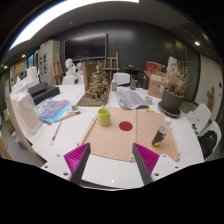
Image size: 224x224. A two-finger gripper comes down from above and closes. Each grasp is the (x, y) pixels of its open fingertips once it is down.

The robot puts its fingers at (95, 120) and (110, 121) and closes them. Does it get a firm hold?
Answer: No

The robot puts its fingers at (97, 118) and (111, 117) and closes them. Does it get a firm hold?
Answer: Yes

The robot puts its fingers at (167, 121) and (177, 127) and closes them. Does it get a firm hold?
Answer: No

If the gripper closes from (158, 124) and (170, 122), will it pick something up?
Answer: Yes

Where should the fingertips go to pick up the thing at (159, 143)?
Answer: [[160, 122], [171, 127]]

